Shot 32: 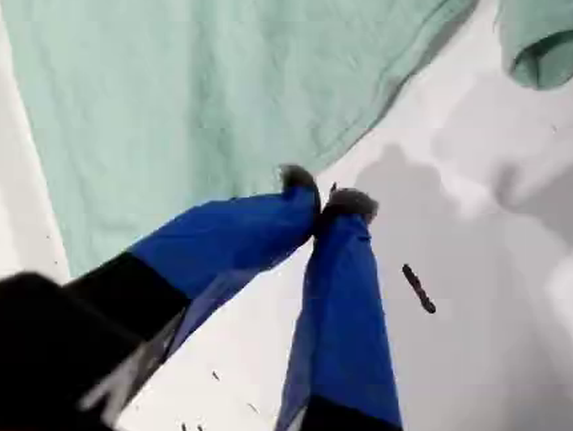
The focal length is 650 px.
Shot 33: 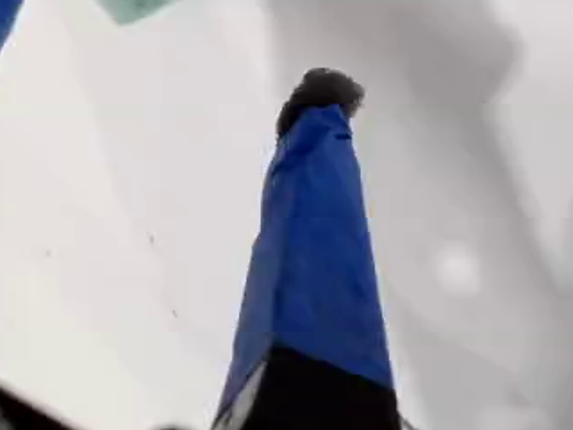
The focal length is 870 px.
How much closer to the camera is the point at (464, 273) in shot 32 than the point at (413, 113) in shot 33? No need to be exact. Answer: 8 centimeters
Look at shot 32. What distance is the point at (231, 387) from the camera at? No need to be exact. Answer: 24 centimeters
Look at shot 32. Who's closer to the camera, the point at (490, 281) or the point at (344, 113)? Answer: The point at (490, 281)
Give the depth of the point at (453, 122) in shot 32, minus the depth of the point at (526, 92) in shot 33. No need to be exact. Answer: -6 centimeters
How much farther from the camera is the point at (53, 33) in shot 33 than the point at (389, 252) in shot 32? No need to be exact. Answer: 13 centimeters
